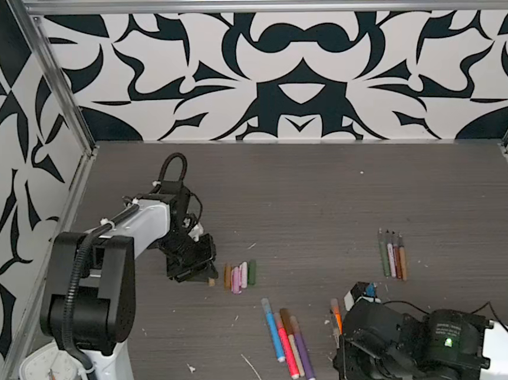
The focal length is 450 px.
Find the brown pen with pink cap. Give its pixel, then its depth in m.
(397, 247), 1.015 m
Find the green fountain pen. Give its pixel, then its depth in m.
(382, 246), 1.018 m
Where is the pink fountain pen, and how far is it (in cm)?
(389, 247), 101.0 cm
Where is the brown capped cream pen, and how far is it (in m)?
(285, 316), 0.908 m
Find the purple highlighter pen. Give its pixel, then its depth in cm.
(308, 370), 84.2 cm
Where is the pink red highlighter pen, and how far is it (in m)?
(292, 363), 0.847 m
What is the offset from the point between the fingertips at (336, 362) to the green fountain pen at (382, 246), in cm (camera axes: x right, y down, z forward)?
13.9, -15.7, 27.8
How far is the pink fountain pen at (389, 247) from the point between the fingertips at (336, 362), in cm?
34.6
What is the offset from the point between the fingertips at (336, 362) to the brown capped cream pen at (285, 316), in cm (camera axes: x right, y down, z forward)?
-8.3, -2.9, 16.8
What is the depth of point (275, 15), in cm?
99.6
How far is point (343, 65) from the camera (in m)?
1.09
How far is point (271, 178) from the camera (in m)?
1.24
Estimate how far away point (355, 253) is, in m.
1.02
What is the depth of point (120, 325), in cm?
53.6
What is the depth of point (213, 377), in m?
0.85
